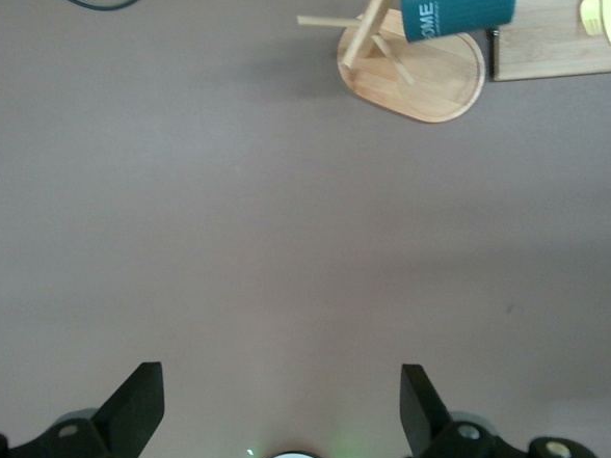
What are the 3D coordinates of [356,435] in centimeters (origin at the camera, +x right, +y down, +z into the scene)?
(9.2, 37.0, 71.0)

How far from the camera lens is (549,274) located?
0.645 metres

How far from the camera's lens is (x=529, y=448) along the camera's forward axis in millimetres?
100

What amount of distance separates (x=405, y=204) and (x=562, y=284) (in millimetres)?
291

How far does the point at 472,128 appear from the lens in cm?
61.2

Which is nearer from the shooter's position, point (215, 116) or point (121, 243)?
point (215, 116)

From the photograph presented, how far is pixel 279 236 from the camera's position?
0.653 metres

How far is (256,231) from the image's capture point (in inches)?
25.70

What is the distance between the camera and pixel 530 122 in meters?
0.607

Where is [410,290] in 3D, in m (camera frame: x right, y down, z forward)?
(0.173, 0.101, 0.659)

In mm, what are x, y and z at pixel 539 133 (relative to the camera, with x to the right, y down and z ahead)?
(356, -145, 609)

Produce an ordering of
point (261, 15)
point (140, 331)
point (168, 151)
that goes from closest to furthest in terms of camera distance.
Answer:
point (261, 15) → point (168, 151) → point (140, 331)

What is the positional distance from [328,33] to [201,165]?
0.278m

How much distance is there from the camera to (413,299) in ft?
2.170

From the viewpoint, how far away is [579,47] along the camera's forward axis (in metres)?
0.571

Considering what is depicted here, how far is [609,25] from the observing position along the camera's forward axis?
562mm

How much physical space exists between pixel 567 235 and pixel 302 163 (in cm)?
43.5

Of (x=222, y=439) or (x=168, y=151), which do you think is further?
(x=222, y=439)

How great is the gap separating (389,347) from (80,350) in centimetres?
53.9

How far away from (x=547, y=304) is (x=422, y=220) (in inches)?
9.96

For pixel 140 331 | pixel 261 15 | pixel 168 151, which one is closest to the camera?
pixel 261 15

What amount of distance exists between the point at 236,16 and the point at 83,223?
0.410 m

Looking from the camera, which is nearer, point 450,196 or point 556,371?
point 450,196
